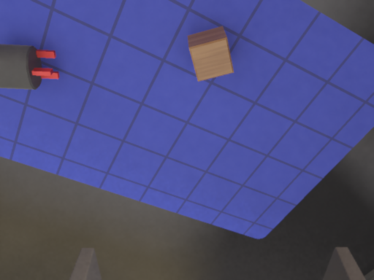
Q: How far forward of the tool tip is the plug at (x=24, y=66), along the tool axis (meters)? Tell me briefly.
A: The axial distance from the jaws to the plug at (x=24, y=66) is 0.213 m.
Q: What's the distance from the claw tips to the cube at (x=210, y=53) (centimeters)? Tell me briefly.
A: The Euclidean distance from the gripper fingertips to the cube at (x=210, y=53) is 21.9 cm.
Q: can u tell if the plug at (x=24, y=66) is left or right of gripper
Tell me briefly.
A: The plug at (x=24, y=66) is positioned to the gripper's left.
